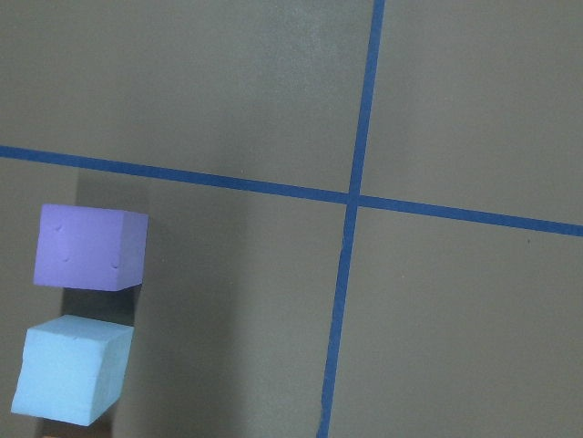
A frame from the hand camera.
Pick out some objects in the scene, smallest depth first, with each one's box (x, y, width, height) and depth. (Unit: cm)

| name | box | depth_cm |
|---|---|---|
| light blue cube | [12, 316, 121, 110] | 30.7 |
| purple cube | [34, 204, 114, 87] | 31.2 |

